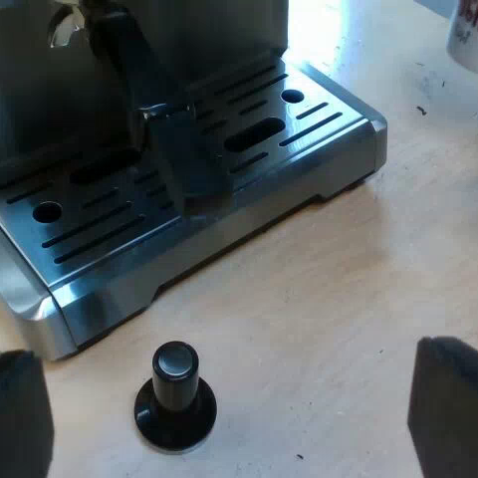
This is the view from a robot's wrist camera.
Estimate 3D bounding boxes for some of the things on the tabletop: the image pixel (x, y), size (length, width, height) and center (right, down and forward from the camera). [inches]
black coffee tamper: [175, 409], [1.9, 1.5, 2.7], [-1.4, 3.5, 13.3] in

